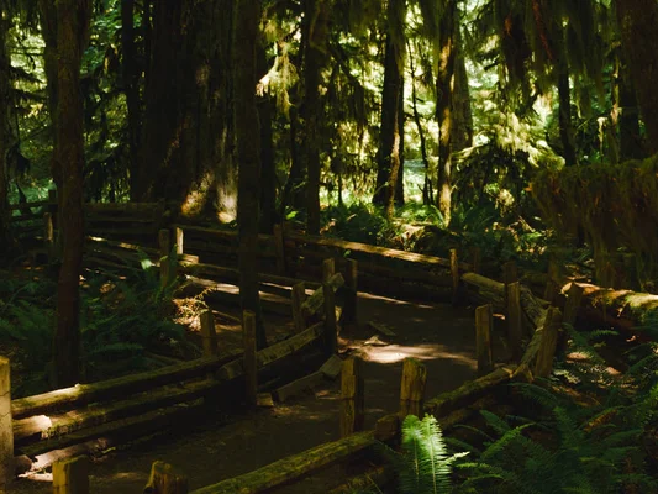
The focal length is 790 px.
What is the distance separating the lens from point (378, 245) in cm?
1930

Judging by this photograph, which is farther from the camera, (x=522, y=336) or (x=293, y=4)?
(x=293, y=4)

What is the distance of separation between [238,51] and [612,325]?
287 inches

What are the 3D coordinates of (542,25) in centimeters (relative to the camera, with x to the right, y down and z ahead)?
(330, -343, 1220)

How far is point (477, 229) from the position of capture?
19.1 m

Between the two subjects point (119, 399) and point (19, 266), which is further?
point (19, 266)

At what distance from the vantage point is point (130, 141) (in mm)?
22044

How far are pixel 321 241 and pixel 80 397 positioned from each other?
32.0 ft

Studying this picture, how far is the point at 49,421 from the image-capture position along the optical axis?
24.2 ft

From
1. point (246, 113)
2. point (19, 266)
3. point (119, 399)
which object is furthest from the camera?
point (19, 266)

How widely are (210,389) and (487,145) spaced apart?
14.7 m

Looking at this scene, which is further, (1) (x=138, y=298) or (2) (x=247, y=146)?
(1) (x=138, y=298)

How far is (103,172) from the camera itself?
23434 millimetres

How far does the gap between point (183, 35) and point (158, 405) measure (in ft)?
45.4

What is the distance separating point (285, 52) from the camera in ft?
56.3

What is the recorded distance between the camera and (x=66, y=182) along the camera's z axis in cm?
791

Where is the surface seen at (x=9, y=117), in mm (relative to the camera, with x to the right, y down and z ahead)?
(-7554, -3048, 18805)

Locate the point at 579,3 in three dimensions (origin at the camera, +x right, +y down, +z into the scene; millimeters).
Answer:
(3926, -3819, 12347)

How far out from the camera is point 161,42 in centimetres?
2029

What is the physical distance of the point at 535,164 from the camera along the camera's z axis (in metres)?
21.3

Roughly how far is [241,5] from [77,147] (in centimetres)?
286

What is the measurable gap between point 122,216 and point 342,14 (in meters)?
8.01

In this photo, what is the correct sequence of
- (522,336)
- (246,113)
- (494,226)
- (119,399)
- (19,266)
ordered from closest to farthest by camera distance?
1. (119,399)
2. (246,113)
3. (522,336)
4. (19,266)
5. (494,226)
